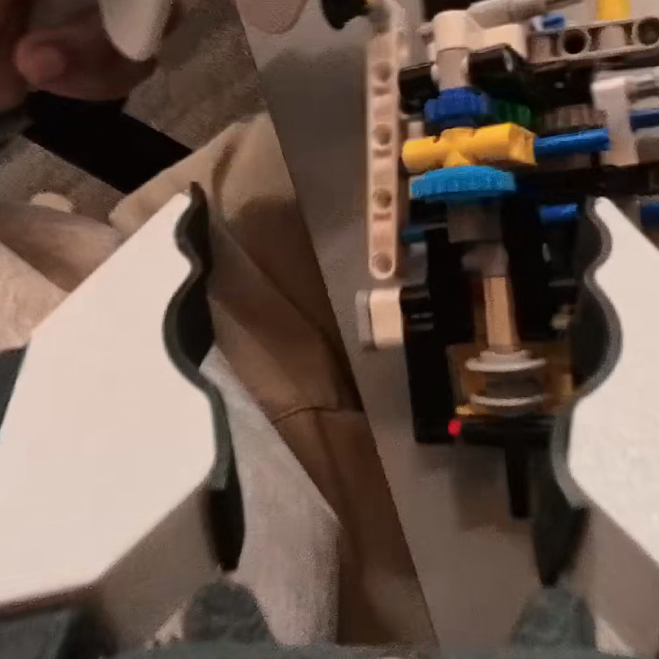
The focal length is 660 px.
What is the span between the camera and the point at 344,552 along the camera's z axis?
202mm

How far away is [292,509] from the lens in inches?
7.22

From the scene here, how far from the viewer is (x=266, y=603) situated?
0.552 ft

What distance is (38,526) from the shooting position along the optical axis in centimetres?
7.3

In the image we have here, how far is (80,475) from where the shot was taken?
7.7 centimetres

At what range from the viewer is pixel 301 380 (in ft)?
0.752

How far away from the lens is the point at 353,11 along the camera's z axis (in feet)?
0.467

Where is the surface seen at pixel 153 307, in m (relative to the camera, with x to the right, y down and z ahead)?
(-0.025, -0.004, 0.099)

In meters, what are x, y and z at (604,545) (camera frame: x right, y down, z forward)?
(0.029, 0.022, 0.069)

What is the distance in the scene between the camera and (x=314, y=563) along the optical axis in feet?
0.573

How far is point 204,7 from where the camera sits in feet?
4.993
